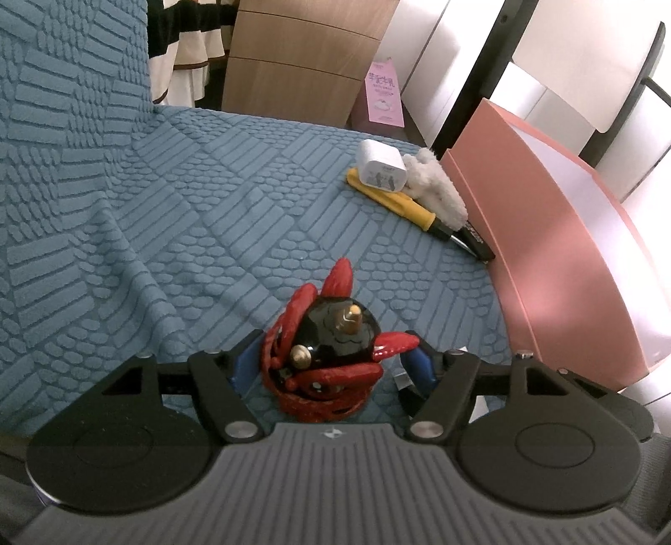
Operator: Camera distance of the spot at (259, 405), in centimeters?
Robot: 17.2 centimeters
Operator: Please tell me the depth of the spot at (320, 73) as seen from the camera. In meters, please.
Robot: 0.800 meters
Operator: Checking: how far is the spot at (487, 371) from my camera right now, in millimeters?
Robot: 91 millimeters
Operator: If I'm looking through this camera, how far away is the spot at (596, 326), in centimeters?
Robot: 16.8 centimeters
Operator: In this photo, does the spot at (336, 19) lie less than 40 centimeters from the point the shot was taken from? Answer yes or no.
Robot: No
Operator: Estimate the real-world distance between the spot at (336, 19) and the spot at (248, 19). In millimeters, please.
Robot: 235 millimeters
